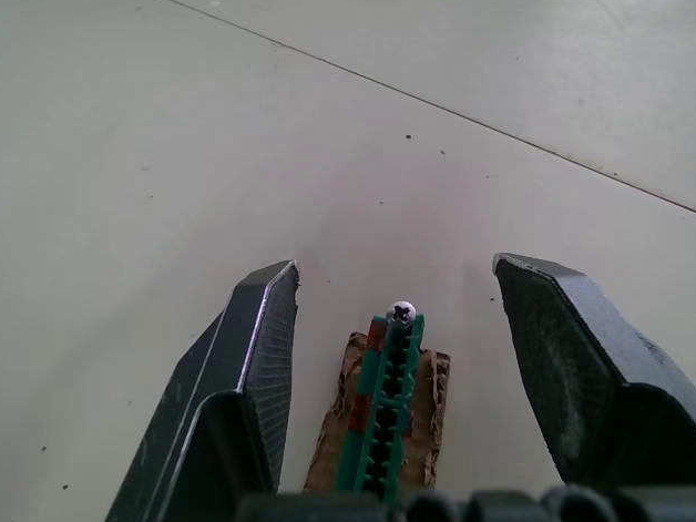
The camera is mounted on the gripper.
| the spot at (75,477) to the green connector block seen at (382,408) dist (centimeters) | 6.3 |
| closer to camera (the spot at (234,325) vs the spot at (425,176)) | spot at (234,325) |
| nearest pick (the green connector block seen at (382,408), the spot at (180,201)) | green connector block seen at (382,408) |
